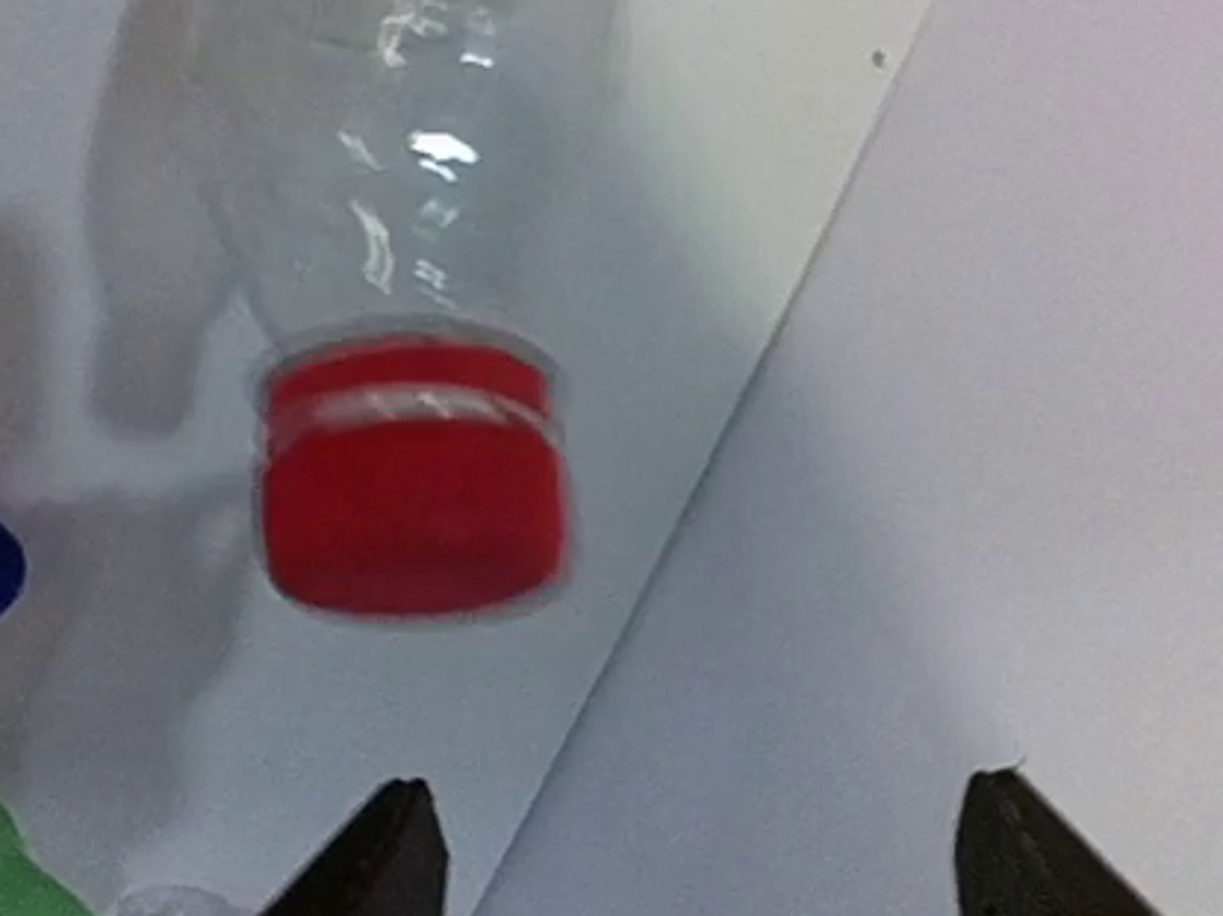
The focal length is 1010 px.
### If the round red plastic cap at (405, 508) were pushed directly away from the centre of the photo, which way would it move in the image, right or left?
left

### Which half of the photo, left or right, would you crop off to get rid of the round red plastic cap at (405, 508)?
left

